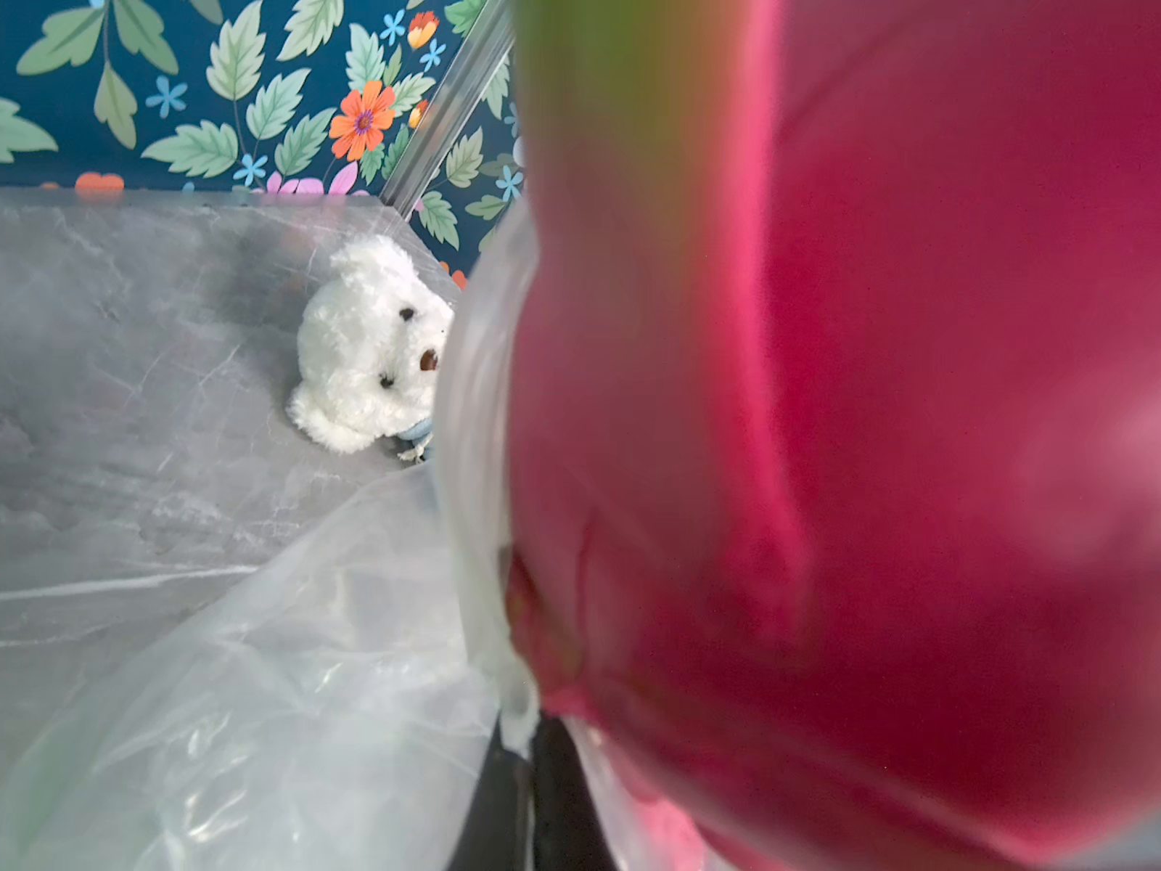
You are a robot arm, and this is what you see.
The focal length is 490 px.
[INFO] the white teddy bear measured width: 95 millimetres
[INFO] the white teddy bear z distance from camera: 327 millimetres
